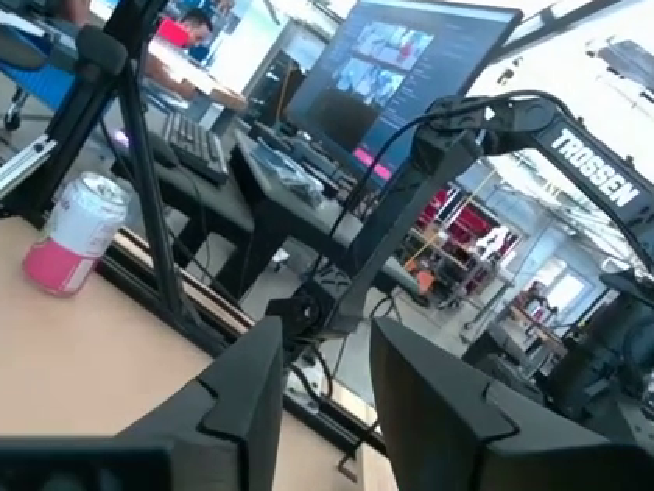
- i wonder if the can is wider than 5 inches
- no
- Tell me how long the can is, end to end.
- 5.1 inches
